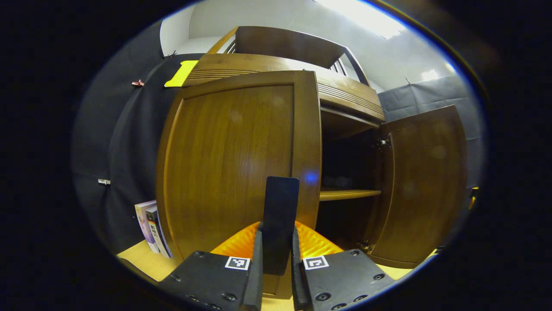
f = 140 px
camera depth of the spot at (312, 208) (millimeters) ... 149
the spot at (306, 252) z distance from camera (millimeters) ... 72
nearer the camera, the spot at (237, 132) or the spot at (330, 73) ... spot at (237, 132)
